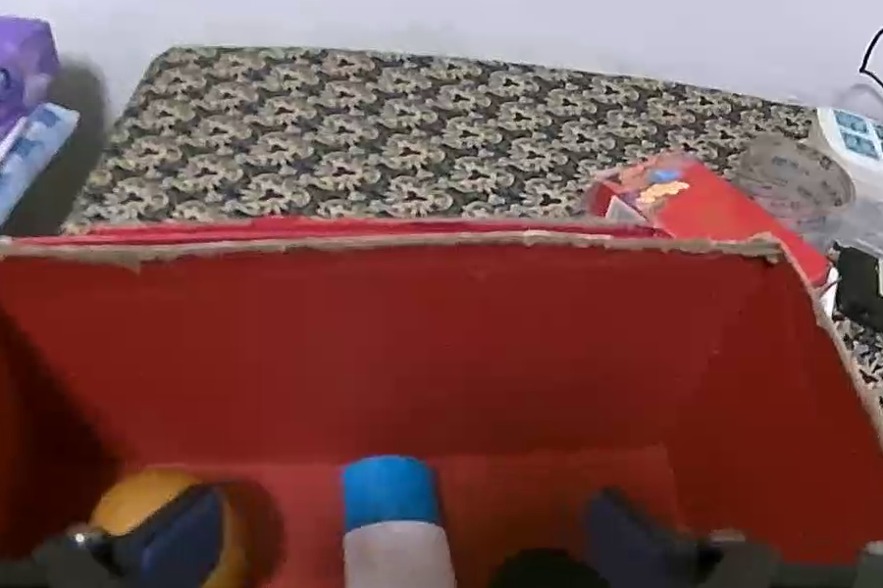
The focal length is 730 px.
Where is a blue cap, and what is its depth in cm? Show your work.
Location: (379, 485)
Edge pixels: (343, 495), (434, 488)
Apparent span = √((434 − 343)² + (495 − 488)²) = 91 px
Actual span ≈ 3.6 cm
Distance from the camera = focal length × actual span / apparent span = 730 × 3.6 / 91 = 28.9 cm
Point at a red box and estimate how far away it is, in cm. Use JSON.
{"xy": [542, 366], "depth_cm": 27.8}
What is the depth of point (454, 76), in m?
0.565
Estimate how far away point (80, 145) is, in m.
0.641
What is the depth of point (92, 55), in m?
0.574
